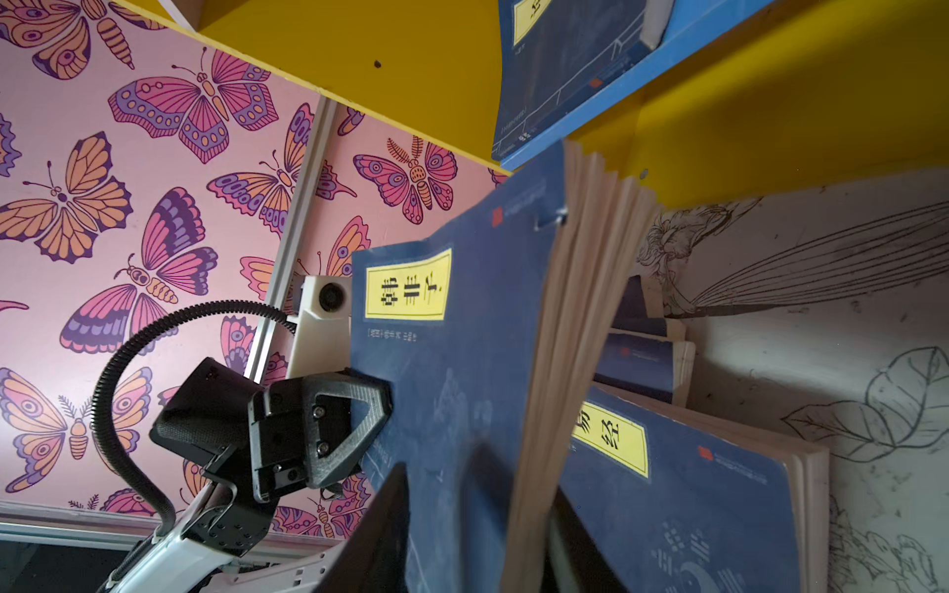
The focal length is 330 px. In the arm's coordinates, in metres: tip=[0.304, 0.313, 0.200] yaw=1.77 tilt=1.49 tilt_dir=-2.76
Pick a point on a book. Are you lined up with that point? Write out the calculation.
Book: at (697, 495)
Spot straight below the gripper: (477, 482)
Error right in the image ≈ -0.034 m, after correcting for the viewing angle (in raw pixels, the point is right of the landing spot)
Error up in the image ≈ 0.031 m, after correcting for the viewing angle (in raw pixels, the point is below the landing spot)
Image right, in the arm's axes = (cos(yaw), sin(yaw)) = (cos(1.77), sin(1.77)) = (-0.198, 0.980)
Image up, in the arm's axes = (-sin(yaw), cos(yaw)) = (-0.980, -0.198)
Move = error right * image right + error up * image up = -0.034 * (-0.198, 0.980) + 0.031 * (-0.980, -0.198) = (-0.024, -0.039) m
New position = tip + move = (0.304, 0.313) + (-0.024, -0.039) = (0.280, 0.274) m
Distance to move = sqrt((-0.024)^2 + (-0.039)^2) = 0.046 m
Lined up (within 0.02 m)? 0.046 >= 0.02, so no
